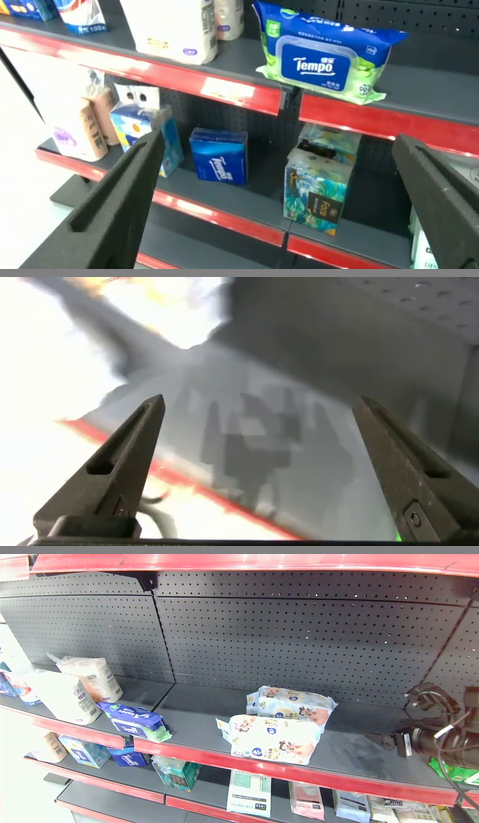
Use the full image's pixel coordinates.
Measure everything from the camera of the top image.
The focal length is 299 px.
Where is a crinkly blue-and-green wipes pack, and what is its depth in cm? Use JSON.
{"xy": [326, 50], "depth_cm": 39.0}
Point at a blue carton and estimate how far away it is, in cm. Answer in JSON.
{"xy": [220, 155], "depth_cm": 80.0}
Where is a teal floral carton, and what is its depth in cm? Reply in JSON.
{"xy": [321, 184], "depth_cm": 61.9}
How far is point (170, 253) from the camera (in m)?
1.219
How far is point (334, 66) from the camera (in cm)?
39.8
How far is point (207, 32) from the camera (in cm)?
48.4
